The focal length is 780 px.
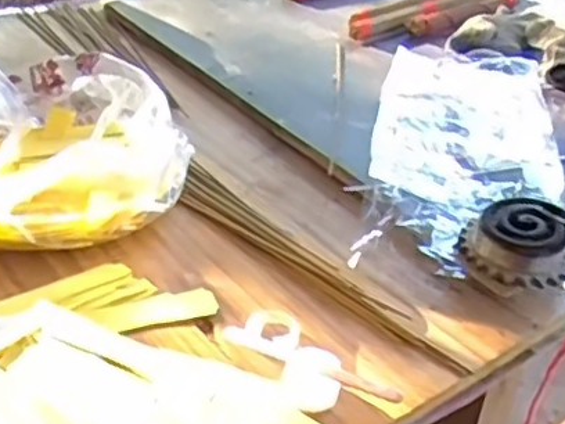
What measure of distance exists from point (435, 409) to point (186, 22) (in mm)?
641

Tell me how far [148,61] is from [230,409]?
1.739 feet

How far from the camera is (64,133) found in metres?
0.747

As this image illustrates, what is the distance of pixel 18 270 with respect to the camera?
599 millimetres

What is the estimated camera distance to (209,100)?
0.842 meters

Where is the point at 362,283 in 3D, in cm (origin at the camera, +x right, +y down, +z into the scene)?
(6.3, 5.6, 61.5)

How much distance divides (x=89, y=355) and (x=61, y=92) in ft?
1.062

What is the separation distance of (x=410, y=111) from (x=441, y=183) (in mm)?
117

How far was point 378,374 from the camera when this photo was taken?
0.539m

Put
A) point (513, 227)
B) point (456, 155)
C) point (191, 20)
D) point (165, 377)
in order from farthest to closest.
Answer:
point (191, 20) → point (456, 155) → point (513, 227) → point (165, 377)

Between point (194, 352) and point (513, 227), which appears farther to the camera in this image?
point (513, 227)

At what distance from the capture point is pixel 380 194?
656 mm

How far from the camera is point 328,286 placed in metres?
0.607

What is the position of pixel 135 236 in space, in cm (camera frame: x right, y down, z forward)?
(-12.3, 2.0, 64.2)

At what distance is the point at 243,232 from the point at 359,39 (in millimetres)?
413

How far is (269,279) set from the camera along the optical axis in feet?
2.005

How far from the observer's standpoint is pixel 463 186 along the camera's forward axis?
682 millimetres

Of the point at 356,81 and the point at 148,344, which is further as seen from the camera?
the point at 356,81

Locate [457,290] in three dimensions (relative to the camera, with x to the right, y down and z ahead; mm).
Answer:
(137, 61, 612)

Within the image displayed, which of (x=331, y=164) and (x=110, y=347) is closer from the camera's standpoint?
(x=110, y=347)

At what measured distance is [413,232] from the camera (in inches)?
25.30

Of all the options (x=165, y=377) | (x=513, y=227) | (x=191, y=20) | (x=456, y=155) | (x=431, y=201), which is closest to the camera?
(x=165, y=377)

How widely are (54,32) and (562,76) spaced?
0.612 metres
